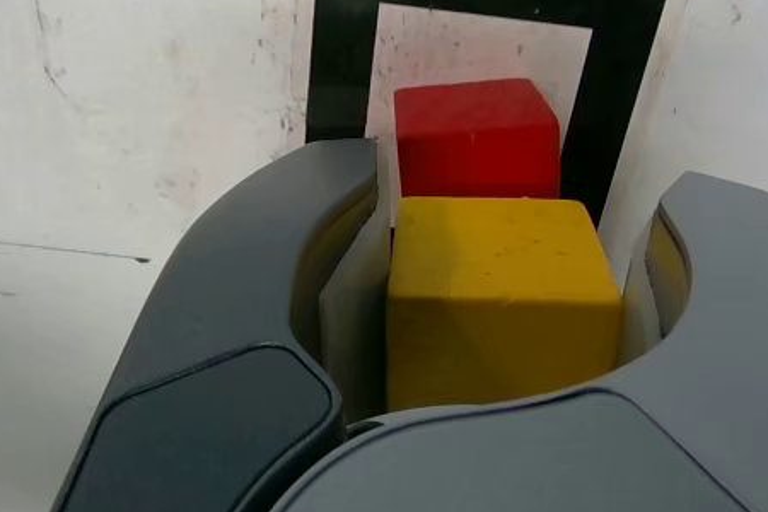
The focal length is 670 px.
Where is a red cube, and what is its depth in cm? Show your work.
Pixel: (473, 139)
Edges: (396, 139), (560, 139)
Size in the image = 560 - 396 = 164 px
Actual size: about 4.0 cm
Depth = focal length * actual size / size in the image = 670 * 4.0 / 164 = 16.3 cm
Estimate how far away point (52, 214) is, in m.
0.219
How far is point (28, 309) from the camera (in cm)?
23.7
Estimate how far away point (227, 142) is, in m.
0.206
